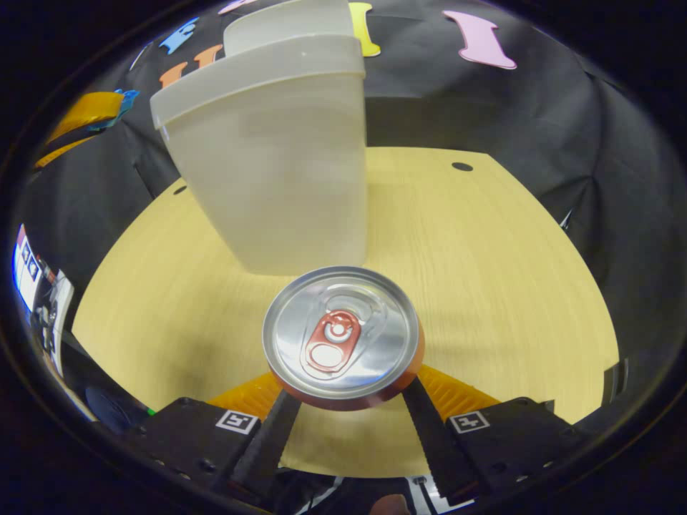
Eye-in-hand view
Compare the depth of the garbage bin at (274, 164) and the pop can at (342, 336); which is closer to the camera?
The pop can
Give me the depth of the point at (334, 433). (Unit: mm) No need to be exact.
147 millimetres
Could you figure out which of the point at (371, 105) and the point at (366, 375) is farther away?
The point at (371, 105)
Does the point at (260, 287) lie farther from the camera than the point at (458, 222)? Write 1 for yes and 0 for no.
0
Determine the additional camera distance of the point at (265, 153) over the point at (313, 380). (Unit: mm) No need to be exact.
79 millimetres
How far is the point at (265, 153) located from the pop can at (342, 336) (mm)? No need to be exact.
162 millimetres
